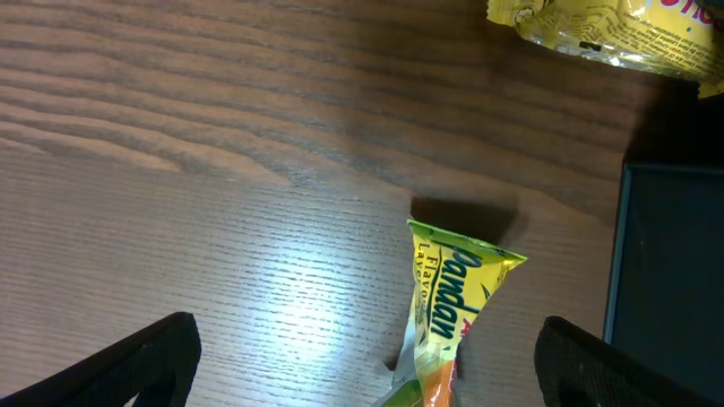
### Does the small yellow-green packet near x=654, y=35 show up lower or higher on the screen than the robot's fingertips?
Higher

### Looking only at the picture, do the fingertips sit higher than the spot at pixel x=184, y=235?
No

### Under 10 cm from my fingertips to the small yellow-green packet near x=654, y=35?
No

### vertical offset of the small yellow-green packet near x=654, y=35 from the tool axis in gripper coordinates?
6.9 cm up

